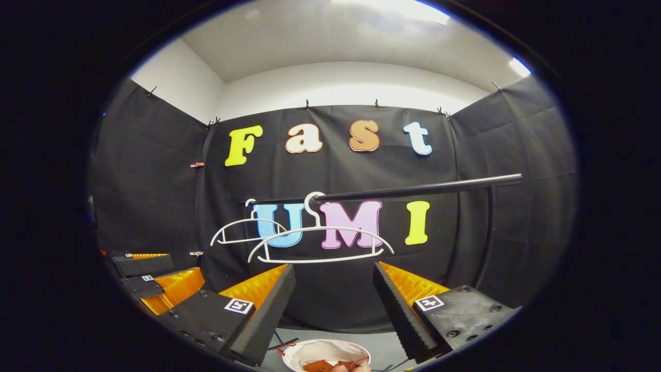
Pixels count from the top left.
From the camera's viewpoint, the closer of the point at (428,90) and the point at (210,102) is the point at (210,102).
In this image, the depth of the point at (398,103) is roughly 109 cm.
The point at (405,97) is at a depth of 129 cm.
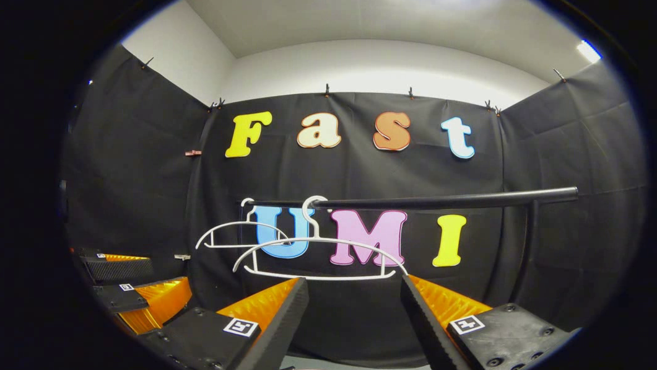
From the camera's viewpoint, the closer of the point at (339,62) and the point at (408,117) is the point at (408,117).
In this image, the depth of the point at (371,129) is roughly 99 cm.
The point at (424,134) is at a depth of 95 cm.
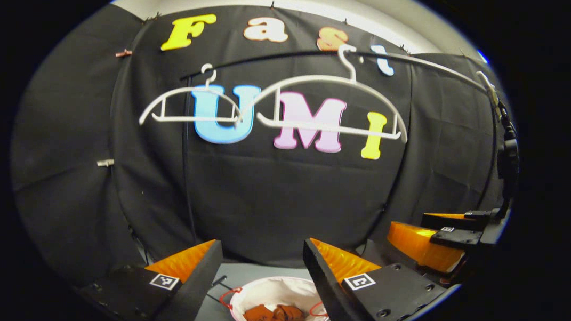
In this image, the depth of the point at (178,115) is roughly 67 cm.
The point at (303,201) is at a depth of 90 cm.
